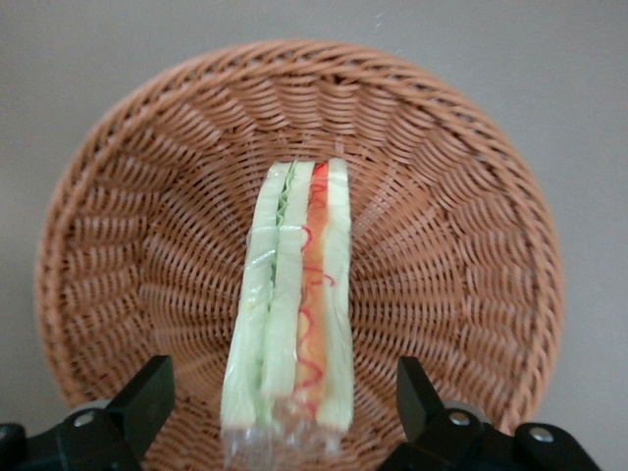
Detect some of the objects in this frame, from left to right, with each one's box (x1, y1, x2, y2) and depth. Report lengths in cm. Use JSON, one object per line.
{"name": "brown wicker basket", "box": [36, 40, 563, 471], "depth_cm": 24.4}
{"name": "wrapped sandwich", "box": [221, 159, 354, 470], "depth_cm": 14.0}

